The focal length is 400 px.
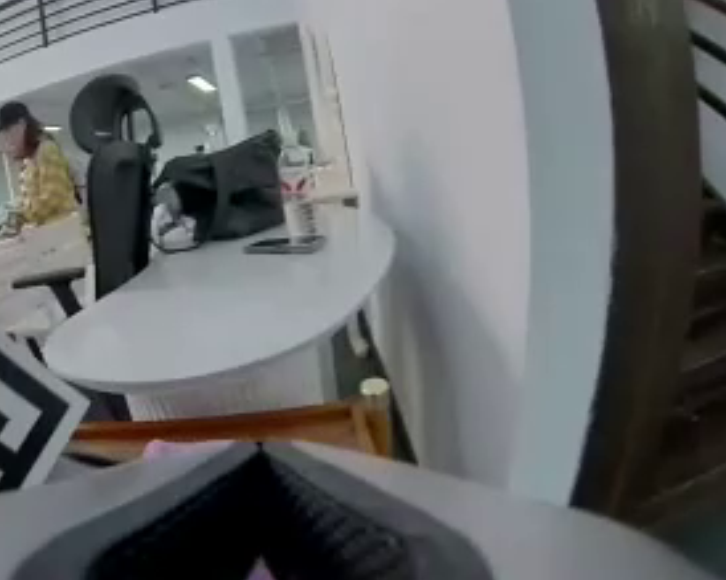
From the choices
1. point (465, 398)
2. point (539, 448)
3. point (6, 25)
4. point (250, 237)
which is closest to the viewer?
point (539, 448)

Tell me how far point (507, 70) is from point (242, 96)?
347.1 cm

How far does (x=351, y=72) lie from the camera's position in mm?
1128

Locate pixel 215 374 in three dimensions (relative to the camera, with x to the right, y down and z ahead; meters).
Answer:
(-0.124, 0.075, 0.327)

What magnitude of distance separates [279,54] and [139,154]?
3.857 meters

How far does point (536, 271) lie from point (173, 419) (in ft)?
1.269

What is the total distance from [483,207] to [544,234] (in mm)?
100

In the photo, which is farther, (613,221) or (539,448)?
(539,448)

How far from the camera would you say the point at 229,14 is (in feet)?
9.558

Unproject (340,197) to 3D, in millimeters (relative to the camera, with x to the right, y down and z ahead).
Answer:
(-77, -343, 1466)

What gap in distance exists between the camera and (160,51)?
290.4 centimetres

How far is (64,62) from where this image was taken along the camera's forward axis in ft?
8.956

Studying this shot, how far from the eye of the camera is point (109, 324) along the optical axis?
43.4 centimetres

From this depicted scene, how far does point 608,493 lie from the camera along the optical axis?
517 millimetres

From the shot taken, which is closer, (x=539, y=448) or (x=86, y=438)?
(x=86, y=438)

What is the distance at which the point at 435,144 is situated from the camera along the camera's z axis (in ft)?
1.872

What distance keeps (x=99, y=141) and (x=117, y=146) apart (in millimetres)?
68

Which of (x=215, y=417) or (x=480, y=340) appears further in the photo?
(x=480, y=340)

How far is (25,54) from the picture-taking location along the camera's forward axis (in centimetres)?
261.1

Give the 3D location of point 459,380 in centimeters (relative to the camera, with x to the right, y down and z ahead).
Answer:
(15.9, 14.6, 66.5)

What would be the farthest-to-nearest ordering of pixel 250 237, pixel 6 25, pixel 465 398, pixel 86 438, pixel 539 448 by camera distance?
pixel 6 25 > pixel 250 237 > pixel 465 398 > pixel 539 448 > pixel 86 438

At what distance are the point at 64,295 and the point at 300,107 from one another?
161.25 inches

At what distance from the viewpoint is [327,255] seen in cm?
65.2
